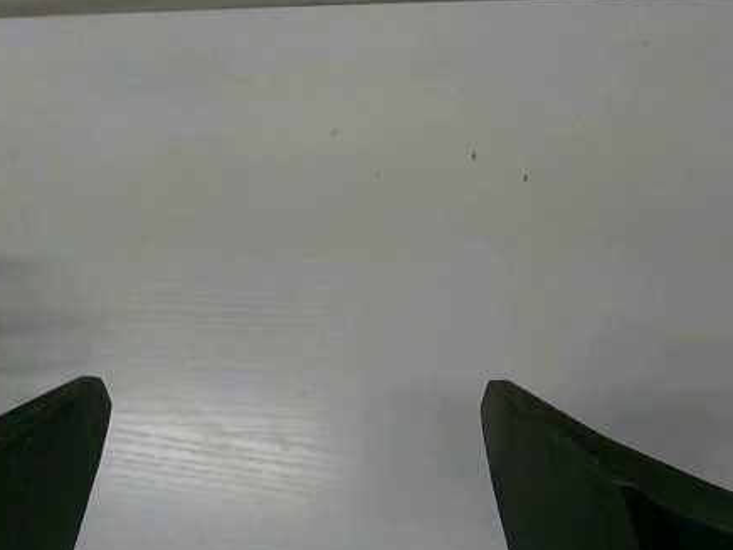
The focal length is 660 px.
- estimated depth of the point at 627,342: 366 mm.
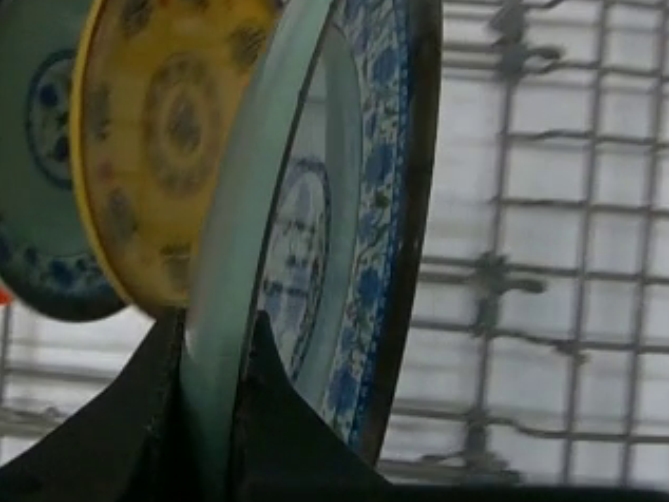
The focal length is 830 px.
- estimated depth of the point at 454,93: 403 mm.
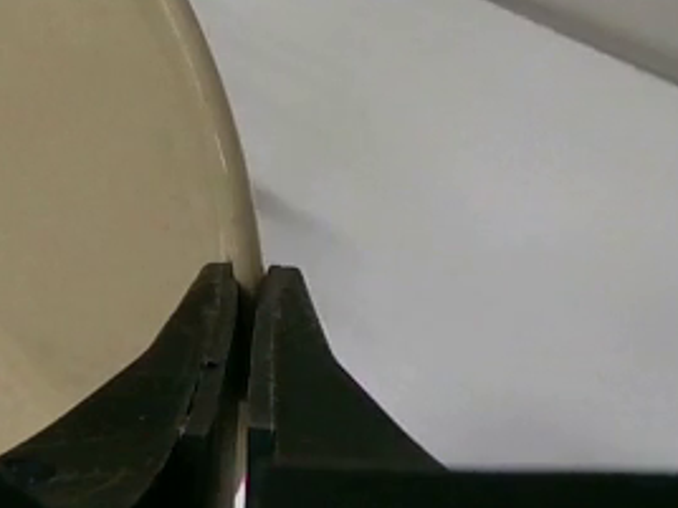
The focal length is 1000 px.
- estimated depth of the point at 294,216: 568 mm.
